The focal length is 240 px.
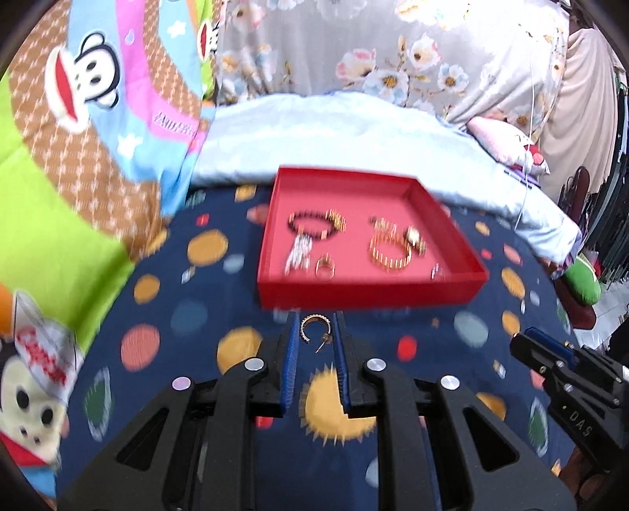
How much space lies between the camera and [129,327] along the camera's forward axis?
0.620 ft

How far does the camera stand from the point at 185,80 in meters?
0.463

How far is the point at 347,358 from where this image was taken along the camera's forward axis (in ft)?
0.269

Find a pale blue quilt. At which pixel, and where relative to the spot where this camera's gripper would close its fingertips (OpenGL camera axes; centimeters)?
(333,129), offset (5.3, 38.3, -47.4)

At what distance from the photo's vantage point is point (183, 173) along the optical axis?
0.361m

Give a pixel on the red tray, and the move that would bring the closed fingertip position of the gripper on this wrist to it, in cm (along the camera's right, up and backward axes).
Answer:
(369, 293), offset (4.9, 0.1, -8.1)

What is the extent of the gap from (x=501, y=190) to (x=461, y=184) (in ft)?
0.600

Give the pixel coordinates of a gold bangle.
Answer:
[389,255]

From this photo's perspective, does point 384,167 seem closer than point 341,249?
No

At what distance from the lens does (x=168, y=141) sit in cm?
37.0

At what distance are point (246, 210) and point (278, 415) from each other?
1.065ft

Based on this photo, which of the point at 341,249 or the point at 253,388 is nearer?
the point at 253,388

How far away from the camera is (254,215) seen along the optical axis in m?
0.341

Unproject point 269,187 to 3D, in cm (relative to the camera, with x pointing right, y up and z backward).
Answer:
(-7.8, 11.9, -40.4)

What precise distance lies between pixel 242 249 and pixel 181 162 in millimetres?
226

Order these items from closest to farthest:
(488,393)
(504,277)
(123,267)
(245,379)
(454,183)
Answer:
(245,379) < (488,393) < (123,267) < (504,277) < (454,183)

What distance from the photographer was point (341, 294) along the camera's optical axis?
21.0 centimetres

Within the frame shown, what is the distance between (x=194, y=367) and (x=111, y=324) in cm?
12.1

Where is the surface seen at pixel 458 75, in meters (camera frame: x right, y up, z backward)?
(0.684, 0.856, -0.751)

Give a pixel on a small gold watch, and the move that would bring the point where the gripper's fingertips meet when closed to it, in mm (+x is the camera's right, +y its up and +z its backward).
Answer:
(414, 237), offset (139, 60, -185)

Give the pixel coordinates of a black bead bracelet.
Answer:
(311, 226)

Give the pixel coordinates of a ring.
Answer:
(326, 269)

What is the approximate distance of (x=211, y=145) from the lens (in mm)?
448
